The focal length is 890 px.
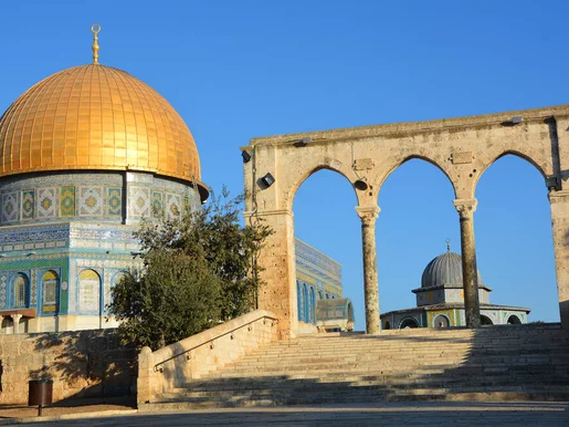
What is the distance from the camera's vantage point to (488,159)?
63.7ft

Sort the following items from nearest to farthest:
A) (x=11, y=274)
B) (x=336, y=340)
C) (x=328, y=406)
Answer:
(x=328, y=406)
(x=336, y=340)
(x=11, y=274)

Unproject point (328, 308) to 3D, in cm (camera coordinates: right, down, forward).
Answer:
(208, 444, 4204)

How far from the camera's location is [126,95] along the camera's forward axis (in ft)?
131

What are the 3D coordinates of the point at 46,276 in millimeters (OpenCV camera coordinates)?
(-8980, 2361, 33955)

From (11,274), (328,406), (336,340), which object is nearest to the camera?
(328,406)

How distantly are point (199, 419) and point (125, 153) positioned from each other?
92.2ft

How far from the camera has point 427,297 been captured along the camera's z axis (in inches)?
1749

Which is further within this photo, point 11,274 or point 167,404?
point 11,274

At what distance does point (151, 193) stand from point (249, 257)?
61.7 ft

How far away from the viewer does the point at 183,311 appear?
56.3 ft

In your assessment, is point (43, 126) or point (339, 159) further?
point (43, 126)

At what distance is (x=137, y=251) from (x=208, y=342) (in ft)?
63.7

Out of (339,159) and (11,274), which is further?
(11,274)

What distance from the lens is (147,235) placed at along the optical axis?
20.8 meters

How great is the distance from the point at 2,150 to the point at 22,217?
3.40m

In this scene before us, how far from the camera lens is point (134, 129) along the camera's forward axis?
3870 centimetres

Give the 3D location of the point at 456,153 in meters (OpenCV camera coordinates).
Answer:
(3.80, -1.33, 19.66)

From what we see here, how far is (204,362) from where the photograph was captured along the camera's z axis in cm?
1602

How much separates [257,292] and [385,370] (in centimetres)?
597

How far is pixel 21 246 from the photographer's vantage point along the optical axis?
34.7 m

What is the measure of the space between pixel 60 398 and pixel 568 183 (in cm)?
1135

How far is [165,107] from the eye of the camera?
4125 centimetres
